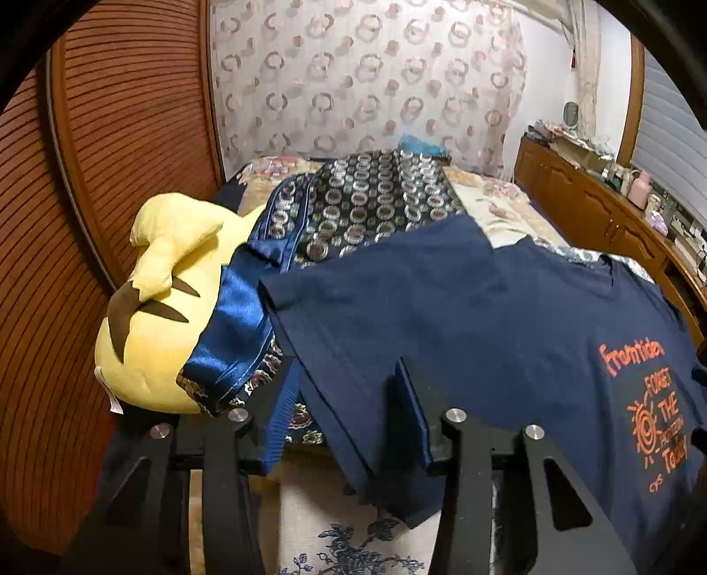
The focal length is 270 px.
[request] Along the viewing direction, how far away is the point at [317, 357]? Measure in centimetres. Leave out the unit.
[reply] 12.8
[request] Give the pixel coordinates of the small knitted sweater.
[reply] not in the image
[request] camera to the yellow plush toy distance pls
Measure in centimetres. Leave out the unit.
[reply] 29.2
